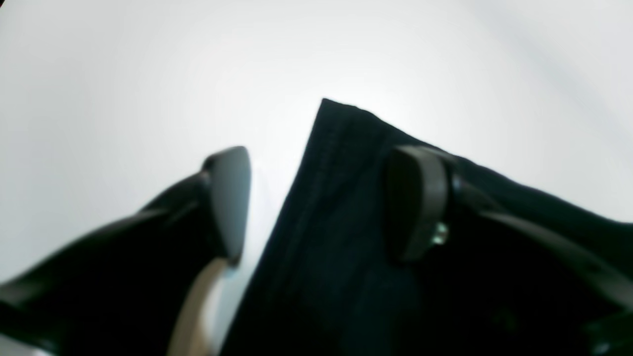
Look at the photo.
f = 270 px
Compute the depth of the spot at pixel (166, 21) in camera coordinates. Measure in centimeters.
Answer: 13.6 cm
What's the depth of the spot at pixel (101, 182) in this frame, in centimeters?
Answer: 11.8 cm
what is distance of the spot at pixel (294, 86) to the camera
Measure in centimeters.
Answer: 13.1 cm
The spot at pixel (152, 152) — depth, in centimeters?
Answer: 12.2 cm
